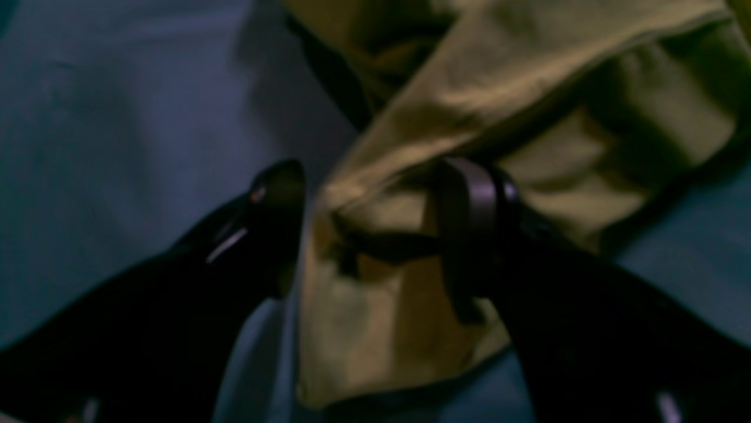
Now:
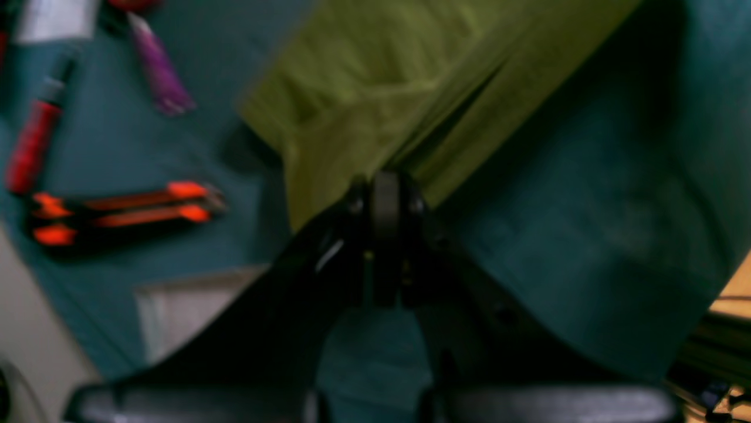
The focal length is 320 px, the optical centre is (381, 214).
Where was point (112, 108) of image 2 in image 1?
out of view
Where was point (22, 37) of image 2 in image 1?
out of view
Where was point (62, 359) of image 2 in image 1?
out of view
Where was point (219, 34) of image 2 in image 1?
out of view
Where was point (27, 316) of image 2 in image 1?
out of view
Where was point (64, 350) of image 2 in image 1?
out of view
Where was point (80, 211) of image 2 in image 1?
out of view
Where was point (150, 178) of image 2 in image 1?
out of view
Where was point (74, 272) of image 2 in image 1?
out of view
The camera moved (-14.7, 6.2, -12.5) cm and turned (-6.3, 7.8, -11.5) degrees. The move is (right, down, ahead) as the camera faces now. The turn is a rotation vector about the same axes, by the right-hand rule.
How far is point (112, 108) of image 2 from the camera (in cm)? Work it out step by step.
In image 1: out of view, so can't triangulate
Depth by eye ≈ 25.9 cm
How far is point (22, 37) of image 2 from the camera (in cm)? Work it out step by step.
In image 1: out of view, so can't triangulate
Depth by eye ≈ 25.8 cm
